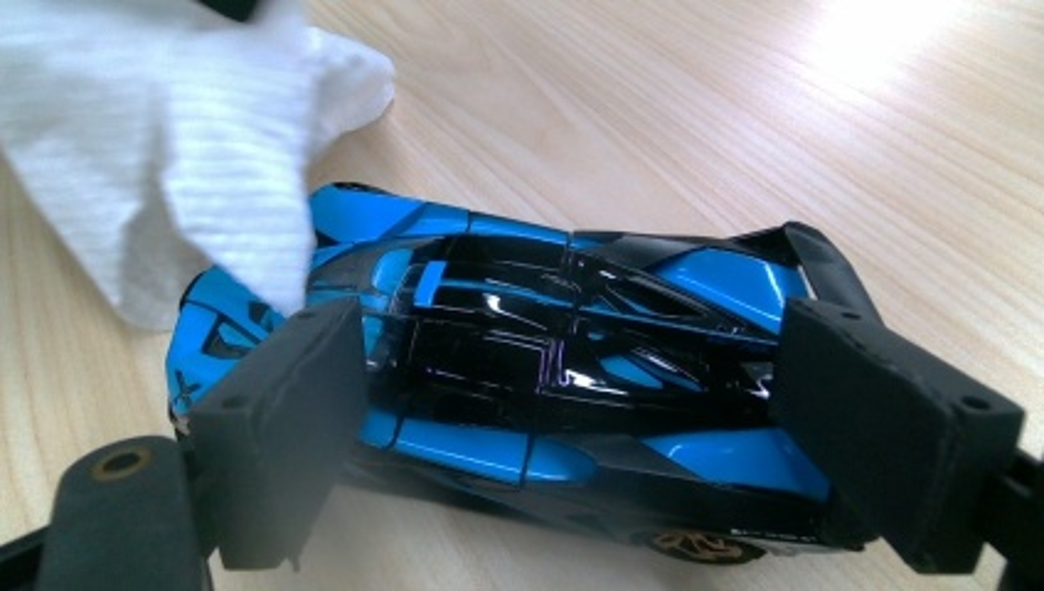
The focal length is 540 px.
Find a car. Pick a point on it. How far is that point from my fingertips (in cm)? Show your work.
Where the fingertips would meet: at (563, 326), depth ≈ 11.2 cm
Car: at (570, 348), depth ≈ 9.8 cm
Forward = object depth − fingertip depth = 9.8 − 11.2 = -1.4 cm
Right of the fingertips ≈ 0.0 cm
Down from the fingertips ≈ 0.3 cm
Total distance = √(forward² + right² + down²) = √((-1.4)² + 0.0² + 0.3²) = 1.4 cm
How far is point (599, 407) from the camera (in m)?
0.096
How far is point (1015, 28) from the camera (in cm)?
24.7
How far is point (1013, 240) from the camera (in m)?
0.165
